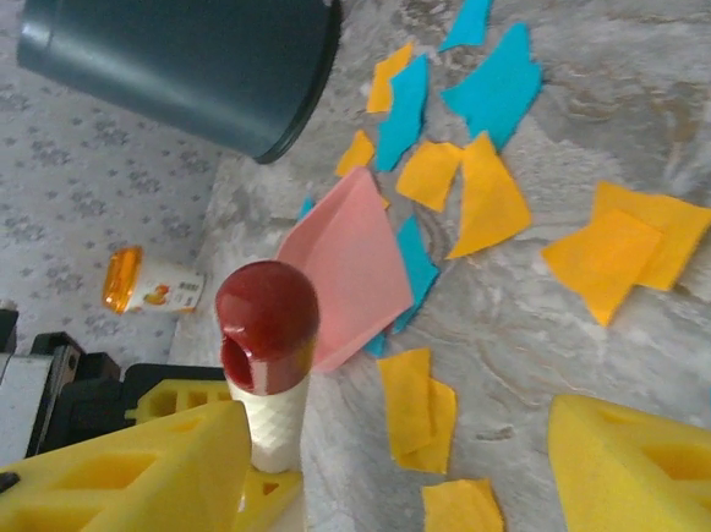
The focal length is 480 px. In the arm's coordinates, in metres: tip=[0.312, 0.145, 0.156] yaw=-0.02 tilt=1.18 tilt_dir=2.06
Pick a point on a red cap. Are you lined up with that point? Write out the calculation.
Red cap: at (264, 302)
Spot straight below the gripper: (695, 449)
Gap right in the picture ≈ -0.013 m
Gap up in the picture ≈ 0.023 m
Picture right, in the arm's axes = (cos(yaw), sin(yaw)) = (cos(-0.02), sin(-0.02)) = (1.000, -0.020)
Picture up, in the arm's axes = (-sin(yaw), cos(yaw)) = (0.020, 1.000)
Move = gap right · picture right + gap up · picture up = -0.013 · (1.000, -0.020) + 0.023 · (0.020, 1.000) = (-0.013, 0.023) m
Goal = tip + move = (0.312, 0.145) + (-0.013, 0.023) = (0.299, 0.168) m
Distance to move = √((-0.013)² + 0.023²) = 0.026 m
Lined up (within 0.02 m)? 0.026 ≥ 0.02, so no
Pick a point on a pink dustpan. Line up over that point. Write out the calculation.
Pink dustpan: at (340, 245)
Spot straight below the gripper: (695, 449)
Gap right in the picture ≈ -0.228 m
Gap up in the picture ≈ 0.175 m
Picture right, in the arm's axes = (cos(yaw), sin(yaw)) = (cos(-0.02), sin(-0.02)) = (1.000, -0.020)
Picture up, in the arm's axes = (-sin(yaw), cos(yaw)) = (0.020, 1.000)
Move = gap right · picture right + gap up · picture up = -0.228 · (1.000, -0.020) + 0.175 · (0.020, 1.000) = (-0.225, 0.180) m
Goal = tip + move = (0.312, 0.145) + (-0.225, 0.180) = (0.087, 0.325) m
Distance to move = √((-0.225)² + 0.180²) = 0.288 m
Lined up already (within 0.02 m)? 0.288 ≥ 0.02, so no
